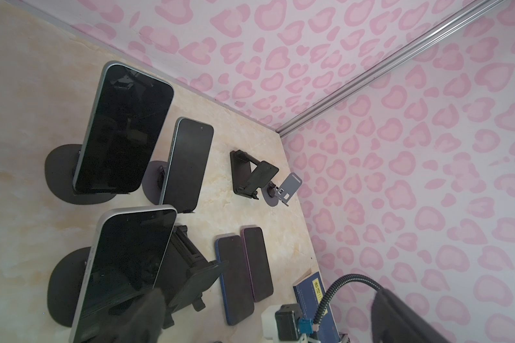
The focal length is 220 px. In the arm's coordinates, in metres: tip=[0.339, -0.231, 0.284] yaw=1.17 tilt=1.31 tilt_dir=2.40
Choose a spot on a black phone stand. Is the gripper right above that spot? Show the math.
Black phone stand: pixel (61, 160)
Going straight down, the gripper lands at: (74, 340)
Gap right in the picture ≈ -0.086 m
Gap up in the picture ≈ 0.177 m
Picture right, in the arm's axes = (cos(yaw), sin(yaw)) = (cos(1.17), sin(1.17)) = (0.390, 0.921)
Picture up, in the arm's axes = (-sin(yaw), cos(yaw)) = (-0.921, 0.390)
Move = gap right × picture right + gap up × picture up = -0.086 × (0.390, 0.921) + 0.177 × (-0.921, 0.390) = (-0.197, -0.010) m
Goal = tip + move = (0.339, -0.231) + (-0.197, -0.010) = (0.142, -0.241) m
Length of the move = √((-0.197)² + (-0.010)²) = 0.197 m
Lined up (within 0.02 m)? 0.197 ≥ 0.02, so no
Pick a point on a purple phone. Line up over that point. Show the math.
Purple phone: pixel (255, 252)
Going straight down, the gripper lands at: (74, 340)
Gap right in the picture ≈ 0.288 m
Gap up in the picture ≈ 0.172 m
Picture right, in the arm's axes = (cos(yaw), sin(yaw)) = (cos(1.17), sin(1.17)) = (0.390, 0.921)
Picture up, in the arm's axes = (-sin(yaw), cos(yaw)) = (-0.921, 0.390)
Move = gap right × picture right + gap up × picture up = 0.288 × (0.390, 0.921) + 0.172 × (-0.921, 0.390) = (-0.046, 0.332) m
Goal = tip + move = (0.339, -0.231) + (-0.046, 0.332) = (0.293, 0.101) m
Length of the move = √((-0.046)² + 0.332²) = 0.335 m
Lined up before the move (within 0.02 m)? 0.335 ≥ 0.02, so no
